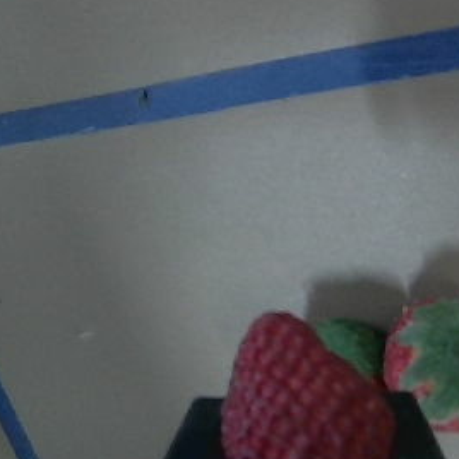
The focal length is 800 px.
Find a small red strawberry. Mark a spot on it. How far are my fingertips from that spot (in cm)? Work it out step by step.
Where the fingertips would meet: pixel (297, 441), depth ≈ 16.0 cm
Small red strawberry: pixel (309, 430), depth ≈ 12.7 cm
Ahead = object depth − fingertip depth = 12.7 − 16.0 = -3.3 cm
Right of the fingertips ≈ -0.1 cm
Down from the fingertips ≈ -1.4 cm
Straight-line distance = √(ahead² + right² + down²) = √((-3.3)² + (-0.1)² + (-1.4)²) = 3.6 cm
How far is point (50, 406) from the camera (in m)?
0.276
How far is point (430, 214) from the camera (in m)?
0.195
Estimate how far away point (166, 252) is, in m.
0.228
